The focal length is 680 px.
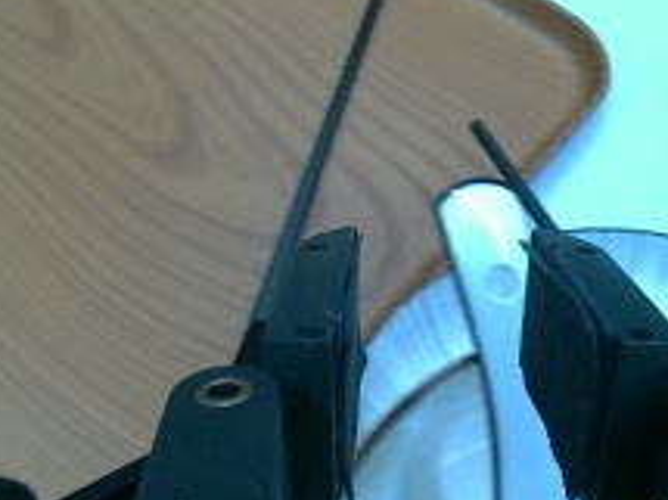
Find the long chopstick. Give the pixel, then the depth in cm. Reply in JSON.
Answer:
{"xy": [340, 91], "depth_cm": 25.3}

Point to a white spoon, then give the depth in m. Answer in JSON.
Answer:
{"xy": [480, 274], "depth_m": 0.125}

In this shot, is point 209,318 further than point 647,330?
Yes

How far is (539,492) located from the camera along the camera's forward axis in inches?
5.11

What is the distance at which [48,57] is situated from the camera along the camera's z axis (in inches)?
10.25

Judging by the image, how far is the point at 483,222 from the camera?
0.127m

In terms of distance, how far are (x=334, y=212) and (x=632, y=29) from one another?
0.157m

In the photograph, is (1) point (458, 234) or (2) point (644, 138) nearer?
(1) point (458, 234)

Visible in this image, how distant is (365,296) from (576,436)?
0.136 meters

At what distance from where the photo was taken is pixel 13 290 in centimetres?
21.4

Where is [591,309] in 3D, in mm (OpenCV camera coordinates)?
(31, 7, 78)

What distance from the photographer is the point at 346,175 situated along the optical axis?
236 millimetres

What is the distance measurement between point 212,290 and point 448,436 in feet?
0.342

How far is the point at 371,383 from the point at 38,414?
9.5 centimetres

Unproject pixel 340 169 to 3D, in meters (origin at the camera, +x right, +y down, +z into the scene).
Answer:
(0.003, -0.028, 0.237)

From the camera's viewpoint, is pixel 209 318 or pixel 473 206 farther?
pixel 209 318

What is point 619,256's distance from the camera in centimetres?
19.6

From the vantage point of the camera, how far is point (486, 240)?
126 millimetres

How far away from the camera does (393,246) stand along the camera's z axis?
22.2 centimetres
